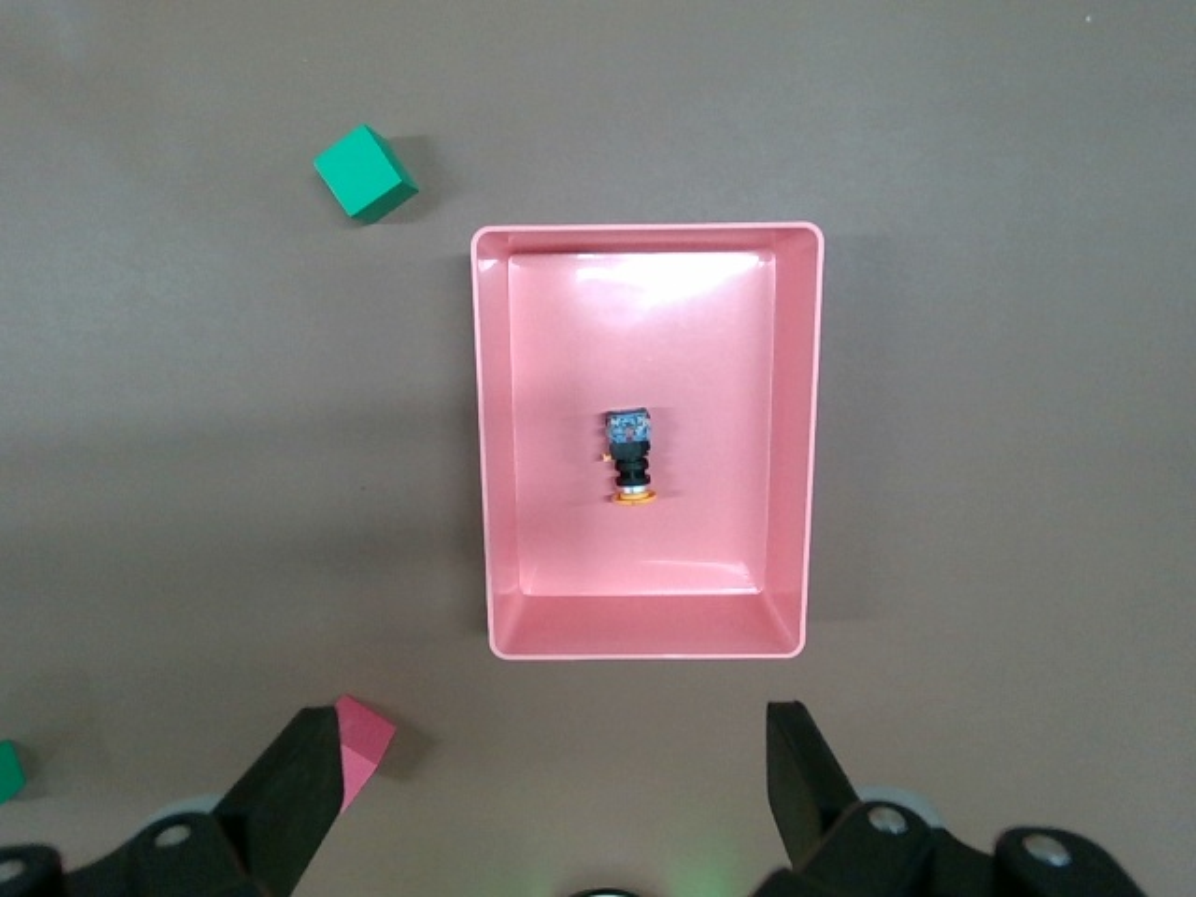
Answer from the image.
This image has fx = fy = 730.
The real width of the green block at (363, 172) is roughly 5 cm.
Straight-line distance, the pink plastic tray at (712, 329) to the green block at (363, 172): 30 cm.
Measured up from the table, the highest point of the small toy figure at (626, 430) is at 3 cm.
